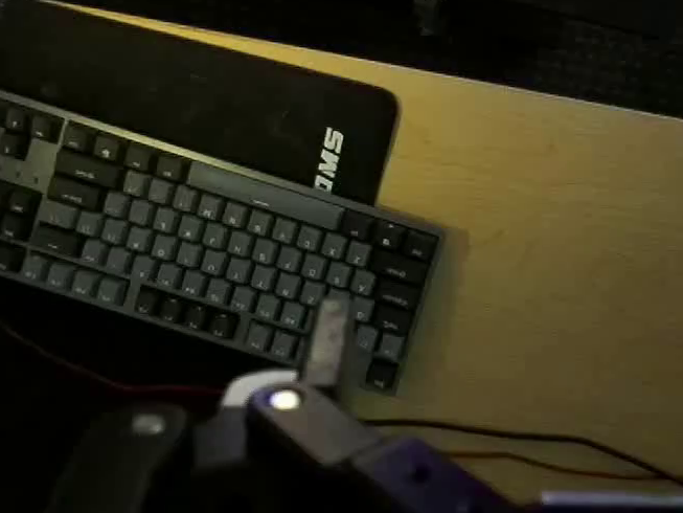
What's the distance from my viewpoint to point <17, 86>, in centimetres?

60.6

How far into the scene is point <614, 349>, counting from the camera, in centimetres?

57.7

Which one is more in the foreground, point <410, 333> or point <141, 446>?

point <141, 446>

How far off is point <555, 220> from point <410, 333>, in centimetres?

14.0

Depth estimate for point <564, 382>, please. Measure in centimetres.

58.5

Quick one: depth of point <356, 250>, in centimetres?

57.2

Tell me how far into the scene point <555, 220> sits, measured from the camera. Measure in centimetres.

57.0

